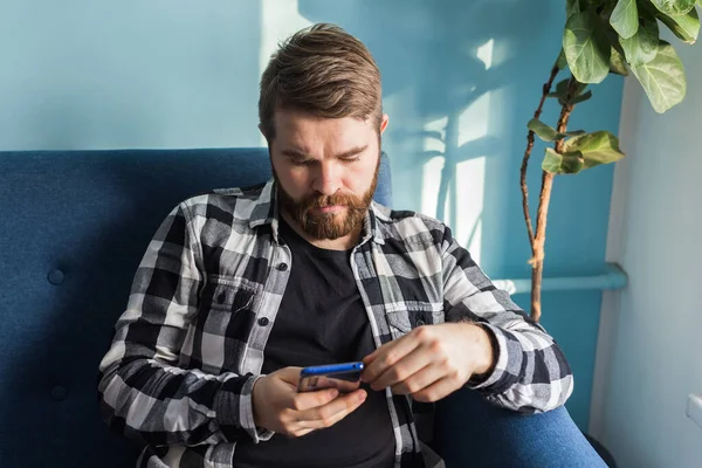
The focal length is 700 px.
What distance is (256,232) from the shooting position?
1213 mm

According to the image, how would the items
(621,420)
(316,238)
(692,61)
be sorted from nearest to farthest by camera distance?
(316,238)
(692,61)
(621,420)

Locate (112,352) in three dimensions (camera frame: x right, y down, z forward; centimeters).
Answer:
(-37, 19, 111)

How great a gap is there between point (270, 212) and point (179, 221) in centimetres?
15

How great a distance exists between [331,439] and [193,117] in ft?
2.57

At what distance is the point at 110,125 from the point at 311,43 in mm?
587

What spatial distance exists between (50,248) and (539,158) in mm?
1104

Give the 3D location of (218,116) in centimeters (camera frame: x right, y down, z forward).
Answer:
(-29, -26, 155)

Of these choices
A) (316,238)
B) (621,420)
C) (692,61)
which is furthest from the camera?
(621,420)

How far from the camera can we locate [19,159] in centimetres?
123

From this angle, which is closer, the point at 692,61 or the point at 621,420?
the point at 692,61

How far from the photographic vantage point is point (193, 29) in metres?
1.47

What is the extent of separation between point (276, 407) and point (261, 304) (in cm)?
23

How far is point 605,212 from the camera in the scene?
1.76 metres

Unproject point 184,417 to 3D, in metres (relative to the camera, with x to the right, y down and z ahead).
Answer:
(-0.25, 0.27, 1.04)

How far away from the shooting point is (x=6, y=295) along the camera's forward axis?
1206mm

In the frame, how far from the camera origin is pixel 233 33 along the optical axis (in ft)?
4.91

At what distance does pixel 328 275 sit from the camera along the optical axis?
47.0 inches

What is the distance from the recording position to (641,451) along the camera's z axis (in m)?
1.71

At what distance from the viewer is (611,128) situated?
1700 millimetres

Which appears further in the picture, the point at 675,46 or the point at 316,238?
the point at 675,46

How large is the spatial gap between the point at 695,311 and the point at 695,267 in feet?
0.30

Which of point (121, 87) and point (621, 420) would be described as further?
point (621, 420)
